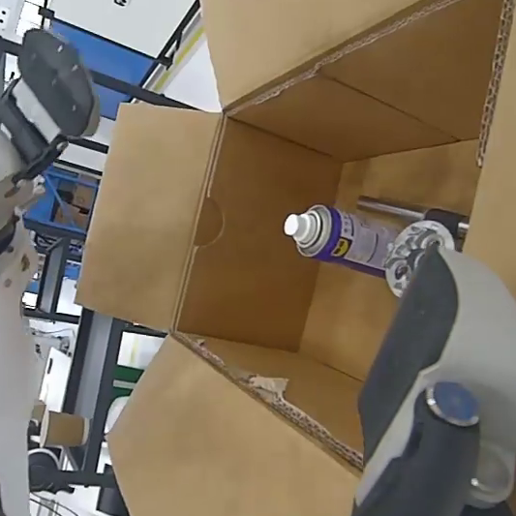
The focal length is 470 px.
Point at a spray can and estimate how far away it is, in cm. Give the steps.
Location: (330, 235)
Edge pixels: (332, 261), (346, 212)
Size in the image = sqrt((346 - 332)^2 + (261 - 212)^2) = 51 px
Physical size ≈ 4.1 cm
Distance = focal length * physical size / size in the image = 470 * 4.1 / 51 = 37.8 cm
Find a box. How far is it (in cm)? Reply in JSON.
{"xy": [390, 51], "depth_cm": 27.3}
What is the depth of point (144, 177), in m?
0.479
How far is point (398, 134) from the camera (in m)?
0.391
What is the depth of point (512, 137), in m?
0.170
